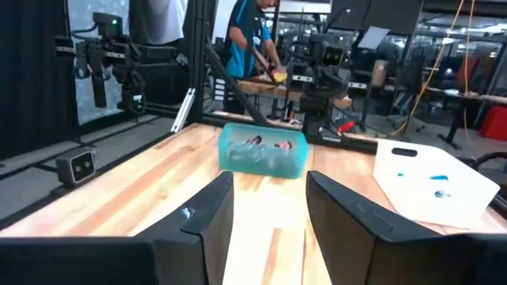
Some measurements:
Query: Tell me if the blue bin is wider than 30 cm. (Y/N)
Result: N.
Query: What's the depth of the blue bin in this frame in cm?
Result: 51.0 cm.
